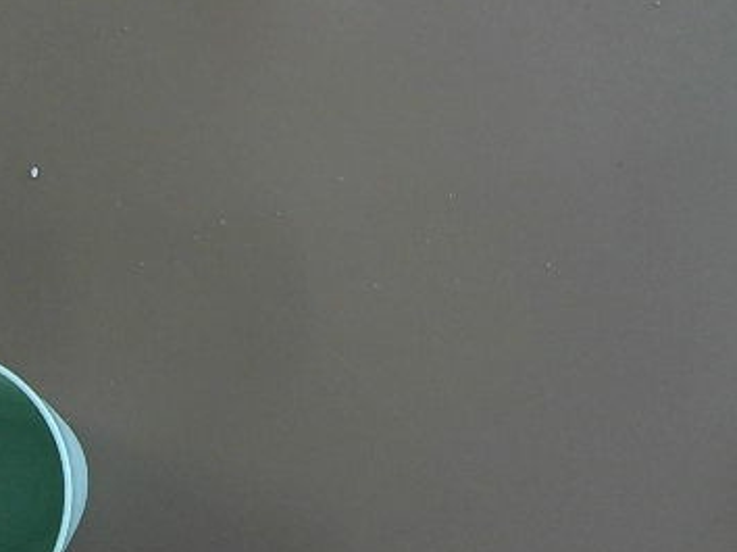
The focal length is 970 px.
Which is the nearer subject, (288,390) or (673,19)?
(288,390)

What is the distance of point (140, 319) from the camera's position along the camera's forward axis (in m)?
0.338

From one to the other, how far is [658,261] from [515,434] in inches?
3.31

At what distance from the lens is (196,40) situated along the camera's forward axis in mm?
357

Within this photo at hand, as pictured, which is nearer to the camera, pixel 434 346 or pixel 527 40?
pixel 434 346

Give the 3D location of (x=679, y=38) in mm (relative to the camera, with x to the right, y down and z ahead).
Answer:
(121, -93, 380)

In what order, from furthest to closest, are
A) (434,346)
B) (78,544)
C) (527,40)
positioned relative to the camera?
(527,40), (434,346), (78,544)

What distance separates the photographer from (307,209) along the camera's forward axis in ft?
1.153

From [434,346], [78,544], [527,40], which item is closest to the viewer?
[78,544]

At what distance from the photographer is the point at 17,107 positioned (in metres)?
0.346

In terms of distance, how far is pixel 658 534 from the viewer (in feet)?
1.138

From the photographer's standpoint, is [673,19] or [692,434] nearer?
[692,434]

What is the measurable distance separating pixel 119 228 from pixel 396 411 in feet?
0.387

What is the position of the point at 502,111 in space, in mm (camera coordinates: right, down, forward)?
(51, -62, 367)

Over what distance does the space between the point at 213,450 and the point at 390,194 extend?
11.1 centimetres

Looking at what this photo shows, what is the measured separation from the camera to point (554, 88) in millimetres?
370

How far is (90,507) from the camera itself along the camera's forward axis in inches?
12.85

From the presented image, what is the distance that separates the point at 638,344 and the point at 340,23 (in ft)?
0.531

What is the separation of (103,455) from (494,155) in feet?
0.580

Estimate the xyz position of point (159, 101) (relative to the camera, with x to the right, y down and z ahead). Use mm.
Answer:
(-77, -65, 352)

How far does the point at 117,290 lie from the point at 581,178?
17.5 cm

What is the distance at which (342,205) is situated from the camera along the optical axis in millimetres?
353

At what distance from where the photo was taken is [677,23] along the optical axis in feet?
1.250
